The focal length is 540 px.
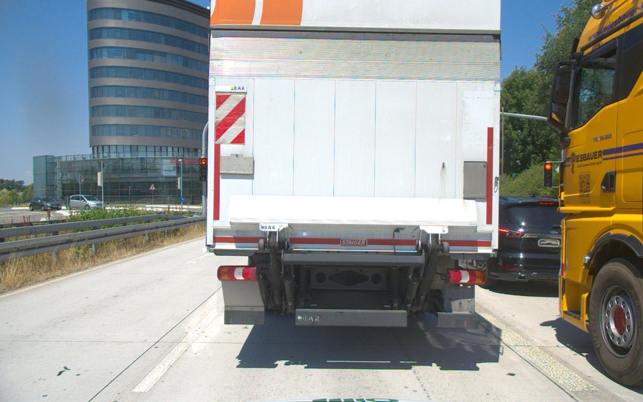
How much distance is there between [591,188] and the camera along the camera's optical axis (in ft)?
17.6

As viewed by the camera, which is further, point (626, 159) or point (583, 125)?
point (583, 125)

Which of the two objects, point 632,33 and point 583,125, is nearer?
point 632,33

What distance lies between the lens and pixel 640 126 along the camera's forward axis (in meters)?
4.57

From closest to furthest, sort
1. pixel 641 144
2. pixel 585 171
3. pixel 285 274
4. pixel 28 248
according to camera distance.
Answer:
pixel 641 144
pixel 585 171
pixel 285 274
pixel 28 248

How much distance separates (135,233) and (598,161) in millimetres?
13425

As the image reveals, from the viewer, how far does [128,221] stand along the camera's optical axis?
52.3 feet

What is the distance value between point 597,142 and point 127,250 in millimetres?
12721

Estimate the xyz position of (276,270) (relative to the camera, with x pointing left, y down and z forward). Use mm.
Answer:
(636, 883, 6897)

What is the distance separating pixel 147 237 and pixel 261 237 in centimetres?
1462

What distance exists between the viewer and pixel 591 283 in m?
5.42

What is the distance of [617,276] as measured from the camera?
15.7 ft

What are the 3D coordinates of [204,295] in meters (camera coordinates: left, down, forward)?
(1.94, 1.48, 8.57)

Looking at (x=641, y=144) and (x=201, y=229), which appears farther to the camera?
(x=201, y=229)

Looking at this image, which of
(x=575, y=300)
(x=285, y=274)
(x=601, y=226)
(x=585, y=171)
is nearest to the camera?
(x=601, y=226)

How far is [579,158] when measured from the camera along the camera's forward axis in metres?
5.61

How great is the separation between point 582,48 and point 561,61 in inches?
12.1

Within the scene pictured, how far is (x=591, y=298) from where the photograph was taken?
5.36m

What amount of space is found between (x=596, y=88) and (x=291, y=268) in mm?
3953

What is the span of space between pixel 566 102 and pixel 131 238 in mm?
15011

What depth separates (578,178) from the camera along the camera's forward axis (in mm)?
5662

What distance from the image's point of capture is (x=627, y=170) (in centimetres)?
476

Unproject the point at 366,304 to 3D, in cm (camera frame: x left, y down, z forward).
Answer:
(-38, 96, 514)
